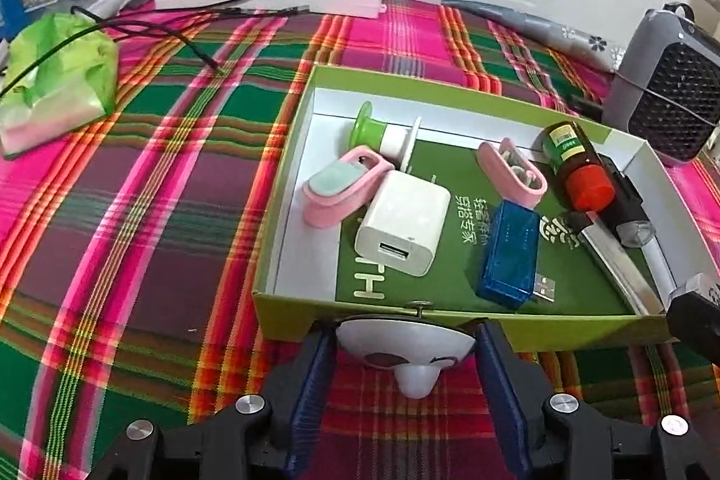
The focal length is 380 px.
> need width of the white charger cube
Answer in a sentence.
My estimate is 0.031 meters.
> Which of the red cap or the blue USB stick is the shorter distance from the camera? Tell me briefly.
Looks like the blue USB stick.
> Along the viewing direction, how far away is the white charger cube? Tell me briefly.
0.152 meters or so.
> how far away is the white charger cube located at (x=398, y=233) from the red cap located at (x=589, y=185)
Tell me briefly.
Around 0.123 meters, point to point.
